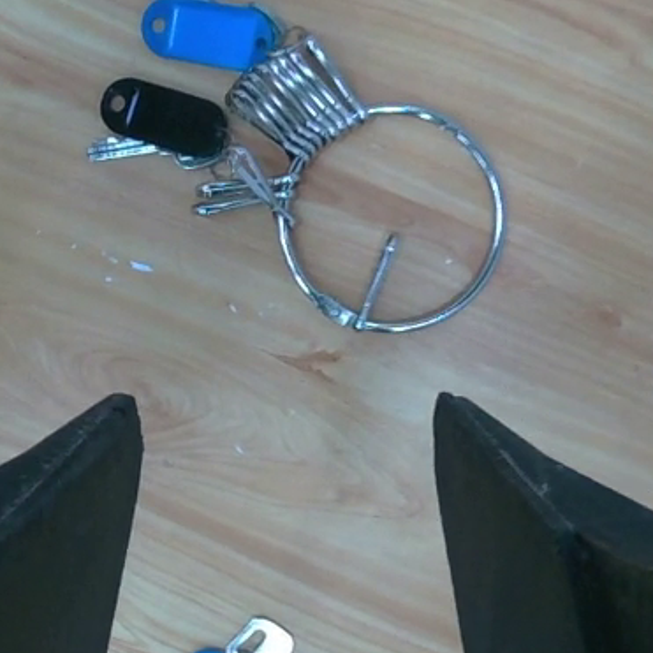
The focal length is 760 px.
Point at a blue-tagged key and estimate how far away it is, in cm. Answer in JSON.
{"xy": [215, 34], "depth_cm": 27.4}
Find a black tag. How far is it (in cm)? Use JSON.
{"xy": [154, 113], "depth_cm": 27.7}
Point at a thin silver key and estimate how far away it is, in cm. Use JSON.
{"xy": [261, 648], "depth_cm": 29.6}
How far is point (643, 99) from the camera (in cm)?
27.4
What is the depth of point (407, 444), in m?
0.29
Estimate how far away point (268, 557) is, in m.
0.29
